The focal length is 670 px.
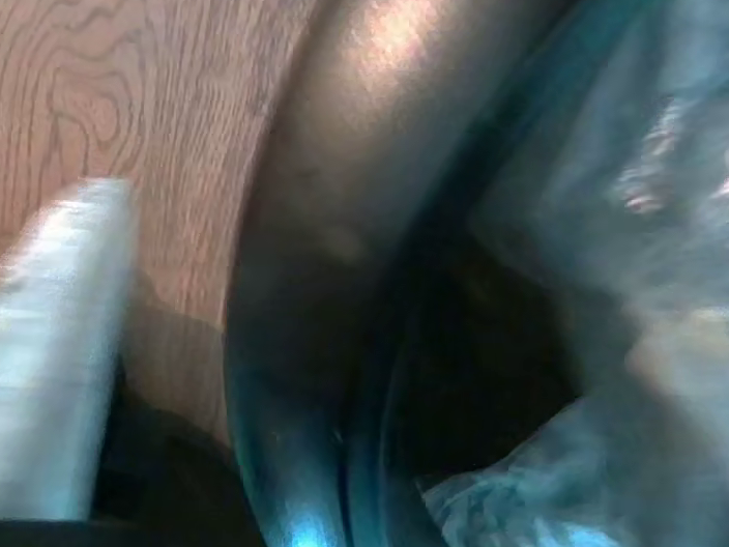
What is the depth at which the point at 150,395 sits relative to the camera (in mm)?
562

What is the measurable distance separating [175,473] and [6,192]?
0.25 metres

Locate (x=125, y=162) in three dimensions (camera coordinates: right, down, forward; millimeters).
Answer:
(-166, -77, 440)

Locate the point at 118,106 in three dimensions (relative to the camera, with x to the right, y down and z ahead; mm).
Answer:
(-163, -111, 419)

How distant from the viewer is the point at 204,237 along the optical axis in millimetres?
469

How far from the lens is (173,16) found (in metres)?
0.39

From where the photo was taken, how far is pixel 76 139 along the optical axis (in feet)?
1.42

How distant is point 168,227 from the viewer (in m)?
0.47

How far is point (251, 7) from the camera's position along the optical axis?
1.252ft

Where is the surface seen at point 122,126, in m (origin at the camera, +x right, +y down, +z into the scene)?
(-0.163, -0.099, 0.427)

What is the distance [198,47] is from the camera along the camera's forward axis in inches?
15.55

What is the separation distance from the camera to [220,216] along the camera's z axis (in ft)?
1.51

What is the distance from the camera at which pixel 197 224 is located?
1.519 feet
